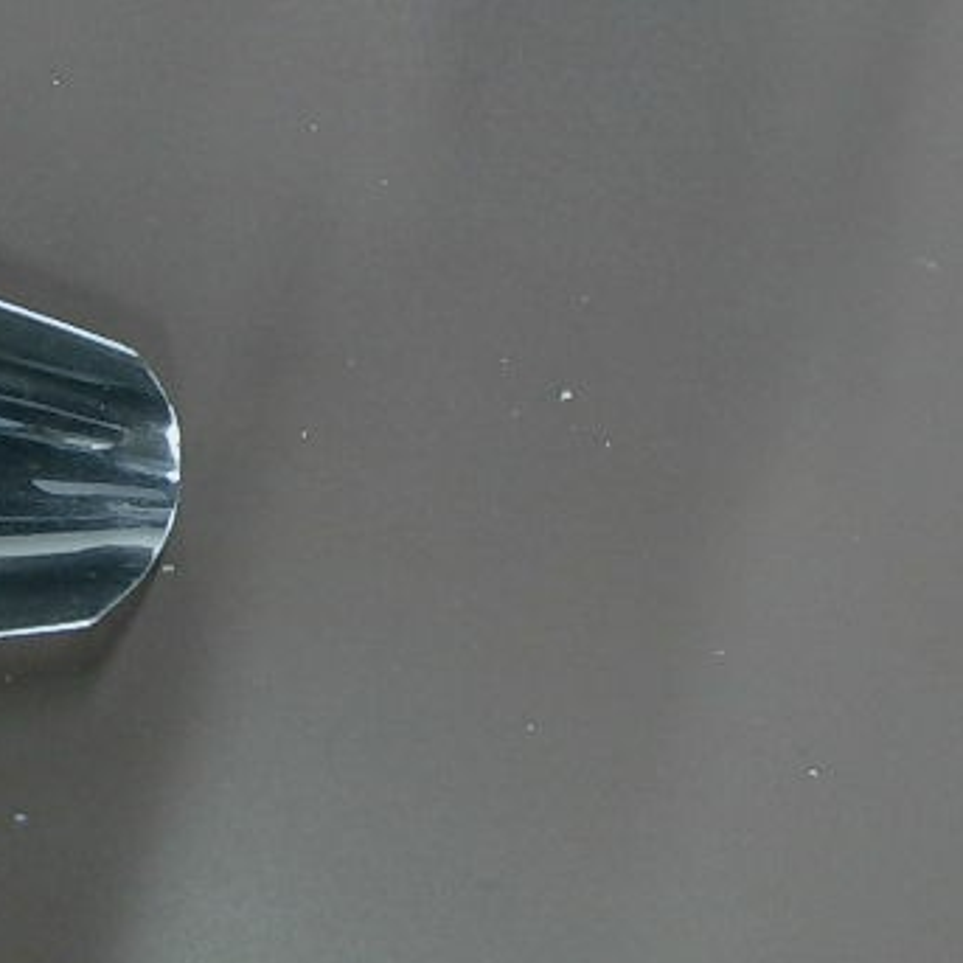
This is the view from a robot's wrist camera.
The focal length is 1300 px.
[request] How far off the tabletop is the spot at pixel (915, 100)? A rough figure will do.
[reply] Its height is 0cm.
